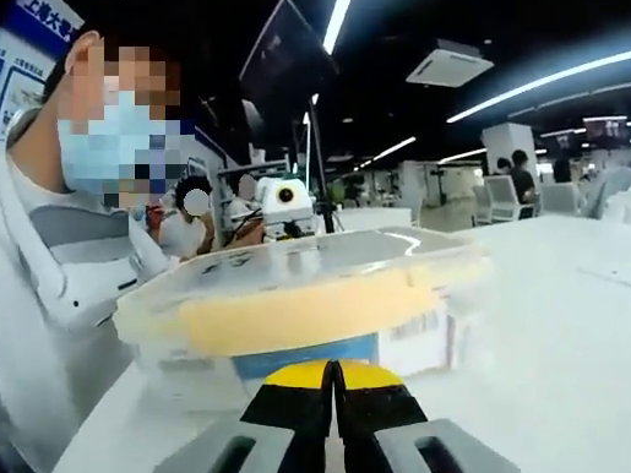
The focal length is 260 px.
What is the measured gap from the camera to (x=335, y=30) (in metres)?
1.909

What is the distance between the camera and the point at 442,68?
255.8cm

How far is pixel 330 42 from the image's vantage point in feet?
6.914

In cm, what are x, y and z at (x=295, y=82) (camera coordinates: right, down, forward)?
(-7.7, -55.7, 82.2)

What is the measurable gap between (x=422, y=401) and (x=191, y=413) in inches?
6.16

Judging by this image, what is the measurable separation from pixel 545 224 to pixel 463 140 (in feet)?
16.018

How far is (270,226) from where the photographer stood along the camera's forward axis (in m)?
0.388

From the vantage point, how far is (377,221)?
2072 millimetres

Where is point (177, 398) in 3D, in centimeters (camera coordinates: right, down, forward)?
(-11.1, 12.5, 15.3)

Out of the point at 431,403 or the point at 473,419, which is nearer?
the point at 473,419

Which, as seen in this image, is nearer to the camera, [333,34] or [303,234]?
[303,234]

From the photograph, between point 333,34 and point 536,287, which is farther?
point 333,34

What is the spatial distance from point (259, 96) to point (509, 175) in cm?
251.0

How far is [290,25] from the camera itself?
0.628 m

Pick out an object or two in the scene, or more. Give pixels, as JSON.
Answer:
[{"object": "blue-and-white medicine box", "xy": [336, 351]}]

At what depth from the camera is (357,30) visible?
215.4 cm

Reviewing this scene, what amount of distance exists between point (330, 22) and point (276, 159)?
3103mm

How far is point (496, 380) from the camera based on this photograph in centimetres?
12.1
